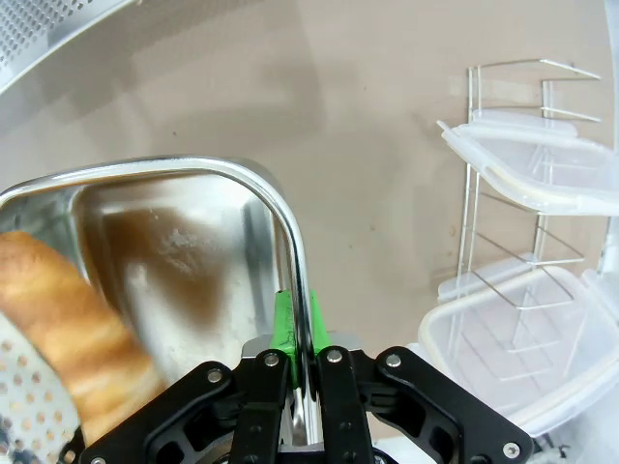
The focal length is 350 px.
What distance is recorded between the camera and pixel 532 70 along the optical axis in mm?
266

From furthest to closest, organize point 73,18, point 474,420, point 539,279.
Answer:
point 539,279 > point 73,18 > point 474,420

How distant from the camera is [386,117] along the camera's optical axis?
0.285 m

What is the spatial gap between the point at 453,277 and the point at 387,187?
0.390 ft

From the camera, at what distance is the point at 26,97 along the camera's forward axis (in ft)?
0.859

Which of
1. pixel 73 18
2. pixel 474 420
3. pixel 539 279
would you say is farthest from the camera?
pixel 539 279

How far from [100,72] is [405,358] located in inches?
13.21

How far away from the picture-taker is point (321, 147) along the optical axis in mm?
293

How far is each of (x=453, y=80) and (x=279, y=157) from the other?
0.557ft

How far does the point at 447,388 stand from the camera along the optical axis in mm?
89

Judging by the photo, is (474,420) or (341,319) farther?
(341,319)

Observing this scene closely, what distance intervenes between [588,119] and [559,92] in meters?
0.052

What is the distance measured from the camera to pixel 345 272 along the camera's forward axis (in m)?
0.332

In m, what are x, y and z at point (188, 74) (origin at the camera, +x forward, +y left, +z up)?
(0.269, 0.104, 0.141)

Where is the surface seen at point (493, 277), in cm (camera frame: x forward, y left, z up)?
(32.3, -18.6, -4.0)

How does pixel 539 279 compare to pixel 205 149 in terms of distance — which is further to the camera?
pixel 539 279

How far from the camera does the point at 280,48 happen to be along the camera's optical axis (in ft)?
0.867

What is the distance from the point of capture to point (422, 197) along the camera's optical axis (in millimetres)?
309

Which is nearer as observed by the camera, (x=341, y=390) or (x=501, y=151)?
(x=341, y=390)

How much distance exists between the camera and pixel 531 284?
317 mm

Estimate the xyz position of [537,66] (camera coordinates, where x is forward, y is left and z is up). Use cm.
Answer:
(26.4, -22.3, 16.9)

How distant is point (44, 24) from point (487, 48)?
1.450ft

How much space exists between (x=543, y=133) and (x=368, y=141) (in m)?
0.176
